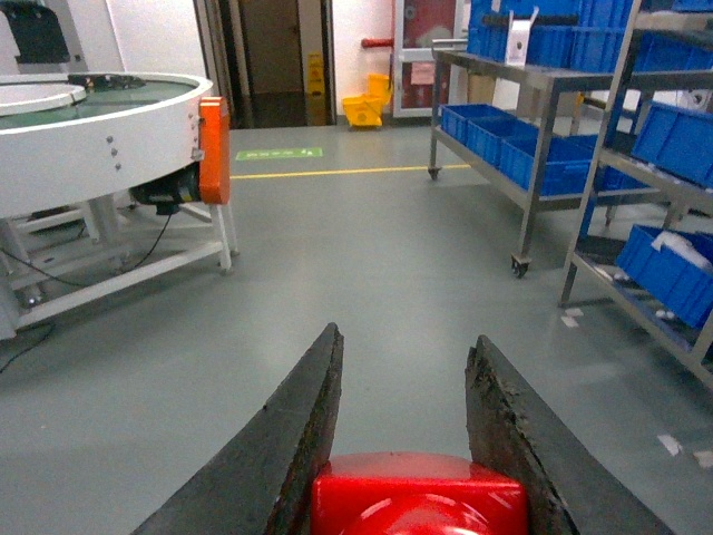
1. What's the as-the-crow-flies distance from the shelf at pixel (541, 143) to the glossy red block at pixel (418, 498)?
~1.95 meters.
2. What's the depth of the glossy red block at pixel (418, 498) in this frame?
~0.06 meters.
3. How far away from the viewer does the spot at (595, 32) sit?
~1.83 meters.
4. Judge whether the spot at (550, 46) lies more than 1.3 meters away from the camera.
Yes.
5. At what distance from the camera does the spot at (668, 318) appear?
~1.42 meters.
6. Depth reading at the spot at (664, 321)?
~1.44 meters.
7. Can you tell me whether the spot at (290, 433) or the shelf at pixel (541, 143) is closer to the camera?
The spot at (290, 433).
